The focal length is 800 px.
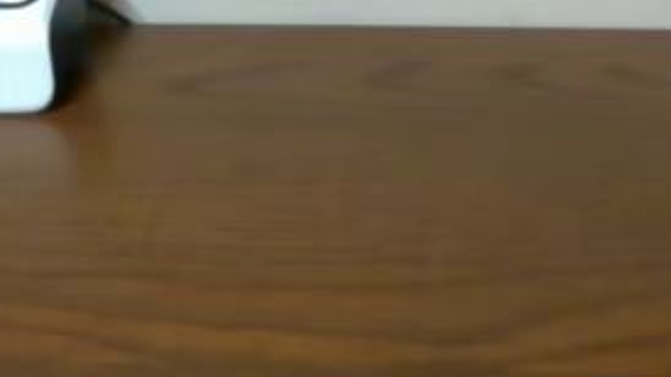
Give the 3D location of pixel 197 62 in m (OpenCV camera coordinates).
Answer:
(-0.099, -0.091, 0.567)

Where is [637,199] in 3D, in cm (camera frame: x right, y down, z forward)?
(16.1, 0.6, 42.1)

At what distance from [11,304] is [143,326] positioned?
0.064 meters

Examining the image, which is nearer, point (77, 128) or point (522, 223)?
point (522, 223)

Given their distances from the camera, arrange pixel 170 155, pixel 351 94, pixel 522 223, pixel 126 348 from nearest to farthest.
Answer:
pixel 126 348
pixel 522 223
pixel 170 155
pixel 351 94

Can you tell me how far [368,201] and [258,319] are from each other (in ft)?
0.331

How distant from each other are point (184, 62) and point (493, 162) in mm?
241

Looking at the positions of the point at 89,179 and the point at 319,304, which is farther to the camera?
the point at 89,179

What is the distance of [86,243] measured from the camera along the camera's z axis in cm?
39.6

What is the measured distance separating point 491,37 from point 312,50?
0.137m

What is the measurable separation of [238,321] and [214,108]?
0.648 feet

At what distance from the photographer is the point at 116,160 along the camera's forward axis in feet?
1.513

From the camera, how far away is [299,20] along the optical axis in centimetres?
60.3

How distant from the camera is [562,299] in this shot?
14.06 inches

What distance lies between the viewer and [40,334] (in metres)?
0.345

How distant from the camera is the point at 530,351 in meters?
0.332

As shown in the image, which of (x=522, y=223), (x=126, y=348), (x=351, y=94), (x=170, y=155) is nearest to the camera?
(x=126, y=348)

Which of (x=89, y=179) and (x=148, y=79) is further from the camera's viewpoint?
(x=148, y=79)

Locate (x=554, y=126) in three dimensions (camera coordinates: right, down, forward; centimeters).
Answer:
(13.5, -3.9, 48.7)

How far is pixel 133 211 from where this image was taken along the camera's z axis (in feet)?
1.369

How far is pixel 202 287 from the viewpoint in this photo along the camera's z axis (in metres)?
0.369

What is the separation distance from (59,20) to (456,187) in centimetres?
26.8

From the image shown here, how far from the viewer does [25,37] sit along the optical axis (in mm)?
465
